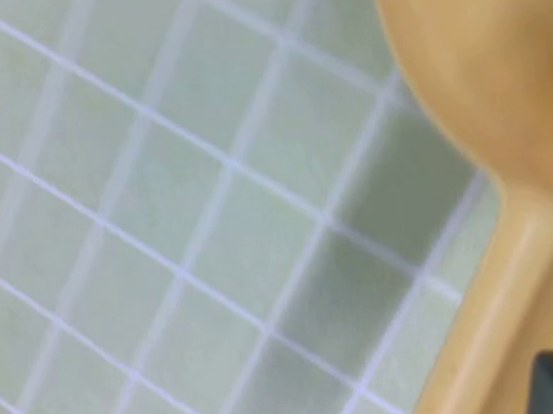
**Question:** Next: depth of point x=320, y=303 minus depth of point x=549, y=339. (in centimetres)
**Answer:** approx. 8 centimetres

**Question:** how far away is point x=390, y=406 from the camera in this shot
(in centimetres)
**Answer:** approx. 33 centimetres

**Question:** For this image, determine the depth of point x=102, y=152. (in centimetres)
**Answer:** approx. 36 centimetres

